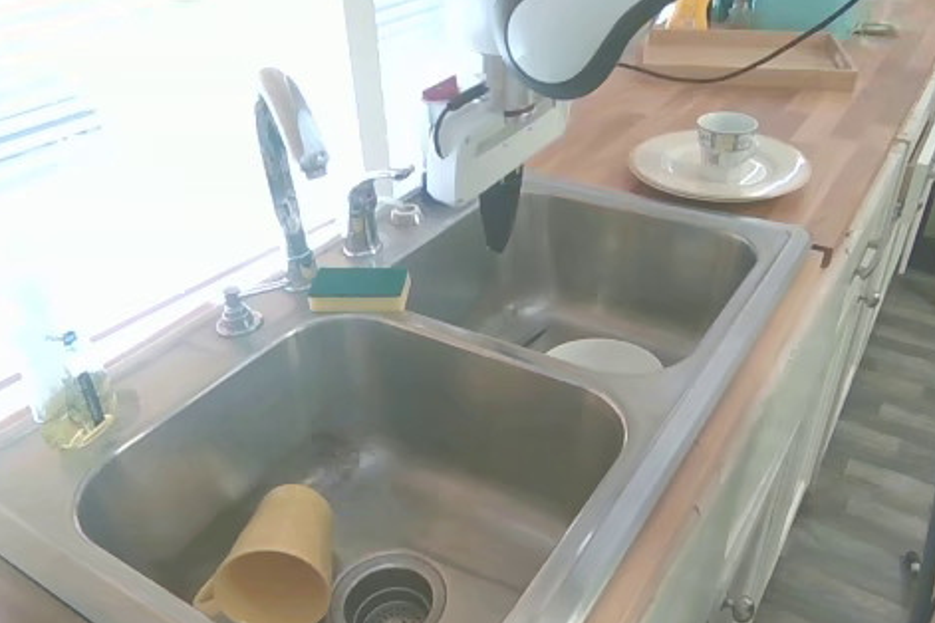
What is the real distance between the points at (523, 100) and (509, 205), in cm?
13.2
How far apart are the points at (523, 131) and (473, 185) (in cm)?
8.5
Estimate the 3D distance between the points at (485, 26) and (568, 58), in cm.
14.0
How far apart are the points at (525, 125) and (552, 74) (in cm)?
19.4
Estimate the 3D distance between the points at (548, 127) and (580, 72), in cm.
24.0
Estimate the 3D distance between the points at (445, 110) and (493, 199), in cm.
13.7
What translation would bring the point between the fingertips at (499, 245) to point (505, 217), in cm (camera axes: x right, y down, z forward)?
0.6, -2.5, -3.5
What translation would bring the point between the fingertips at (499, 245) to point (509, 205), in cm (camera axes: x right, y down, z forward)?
1.0, -3.7, -3.7
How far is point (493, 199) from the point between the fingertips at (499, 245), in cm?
7.0
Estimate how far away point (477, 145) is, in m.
0.699
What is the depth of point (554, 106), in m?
0.788
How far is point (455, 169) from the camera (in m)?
0.681
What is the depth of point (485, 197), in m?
0.784
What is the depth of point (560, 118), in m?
0.806
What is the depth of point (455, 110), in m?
0.667
